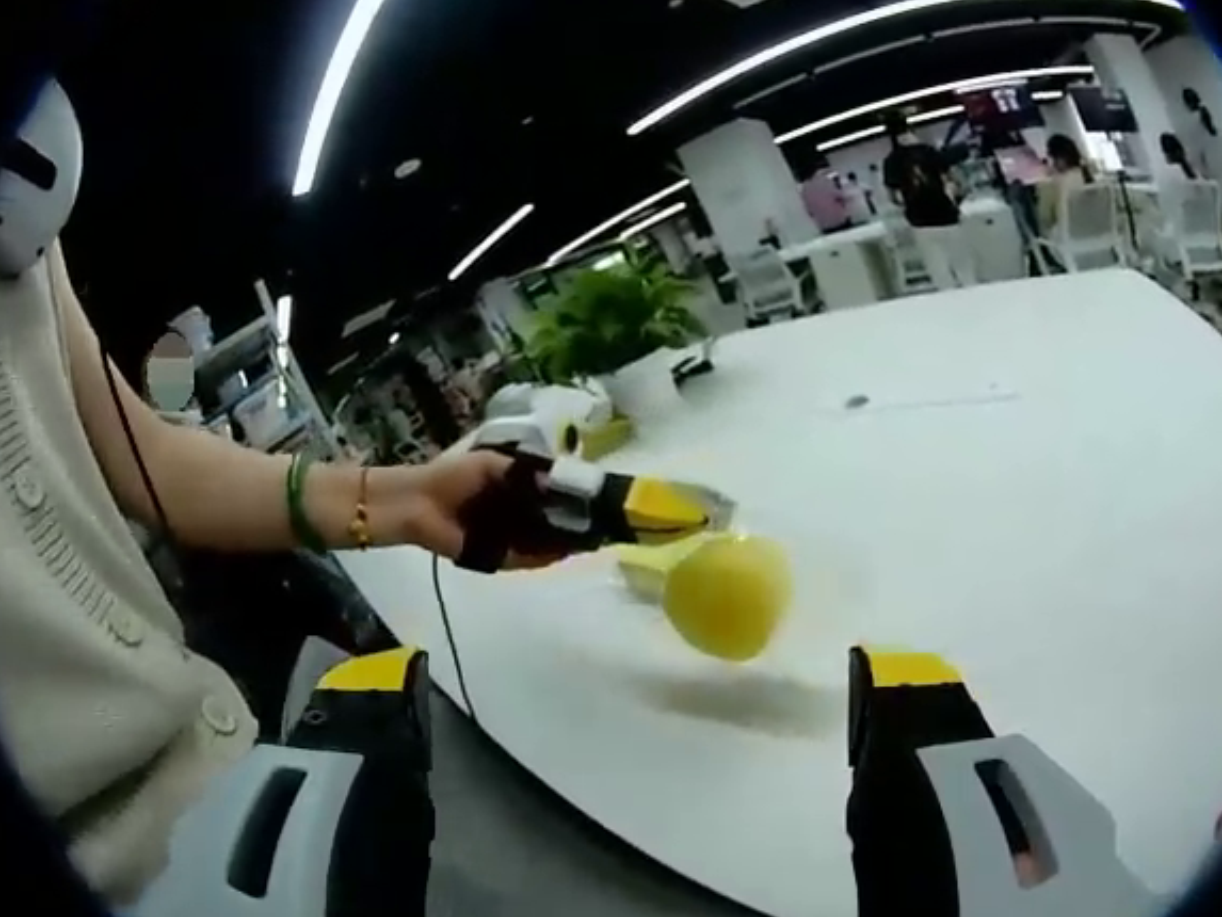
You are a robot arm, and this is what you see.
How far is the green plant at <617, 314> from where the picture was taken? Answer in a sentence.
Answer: The green plant at <617, 314> appears at a camera distance of 32.0 inches.
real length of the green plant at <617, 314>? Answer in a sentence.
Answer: The real-world length of the green plant at <617, 314> comes to approximately 14.1 inches.
